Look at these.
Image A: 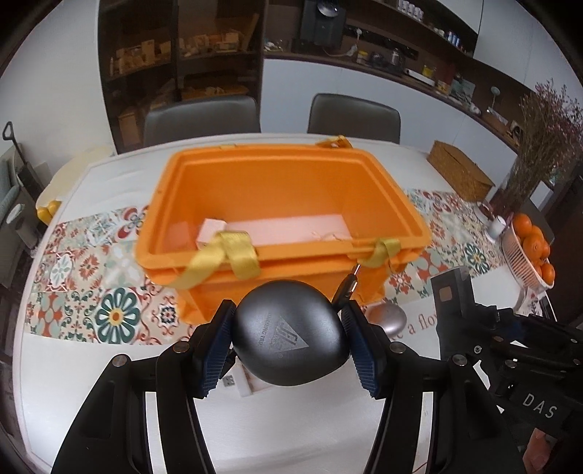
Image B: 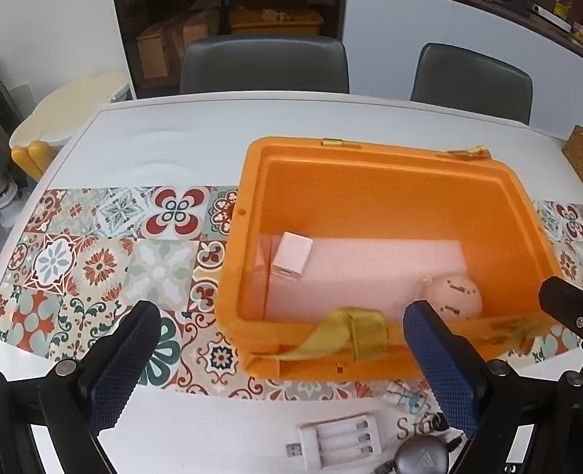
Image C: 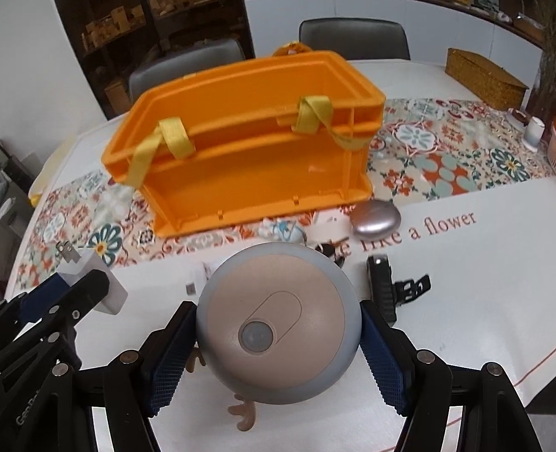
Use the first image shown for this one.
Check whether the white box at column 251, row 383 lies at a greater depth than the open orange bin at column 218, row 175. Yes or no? no
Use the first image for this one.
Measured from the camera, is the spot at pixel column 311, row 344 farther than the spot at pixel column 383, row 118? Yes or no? no
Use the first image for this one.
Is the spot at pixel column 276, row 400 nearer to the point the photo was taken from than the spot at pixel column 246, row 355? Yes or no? no
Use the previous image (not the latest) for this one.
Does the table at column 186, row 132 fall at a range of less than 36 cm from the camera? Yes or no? no
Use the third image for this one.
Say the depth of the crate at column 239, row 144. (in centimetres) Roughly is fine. Seen from the camera, the crate at column 239, row 144 lies at a depth of 24 cm.
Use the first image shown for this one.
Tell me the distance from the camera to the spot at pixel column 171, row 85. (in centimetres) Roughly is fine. From where the picture was taken, the spot at pixel column 171, row 85 is about 96 cm away.
